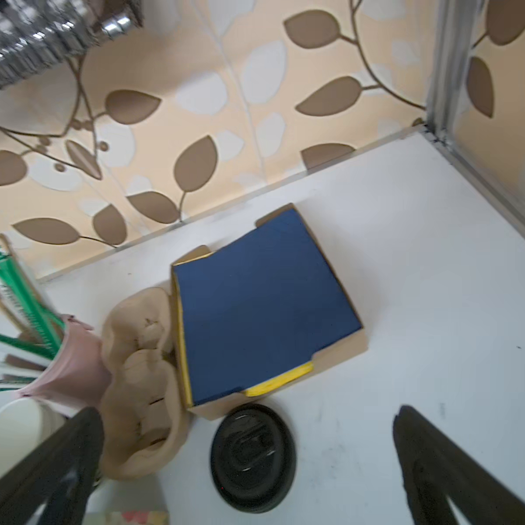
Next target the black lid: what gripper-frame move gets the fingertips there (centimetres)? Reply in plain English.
Using the gripper's own axes, the move from the fingertips to the black lid is 0.8 cm to the right, 20.9 cm down and 12.3 cm forward.
